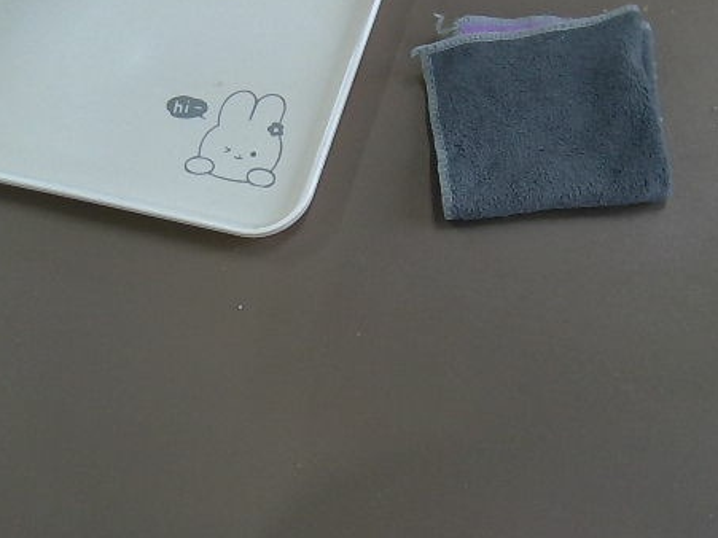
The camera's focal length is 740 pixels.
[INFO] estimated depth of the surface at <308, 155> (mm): 445
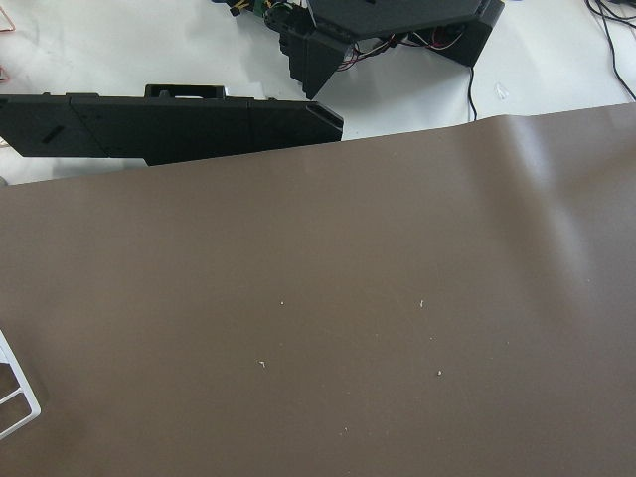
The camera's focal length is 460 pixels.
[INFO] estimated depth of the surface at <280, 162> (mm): 532
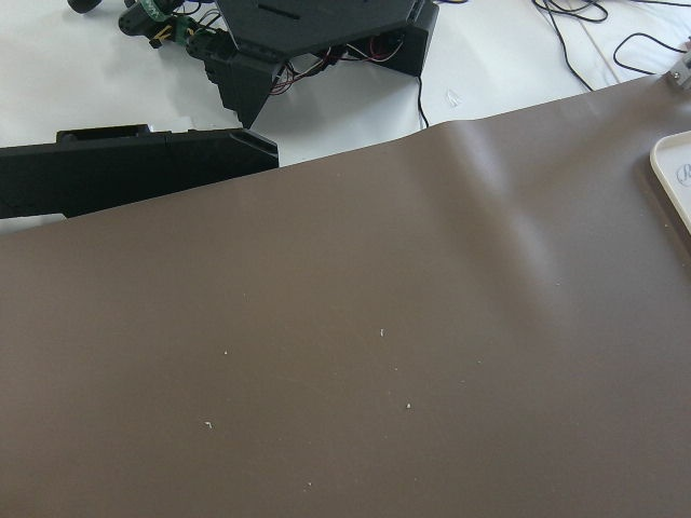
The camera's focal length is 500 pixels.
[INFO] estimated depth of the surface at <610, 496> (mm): 447
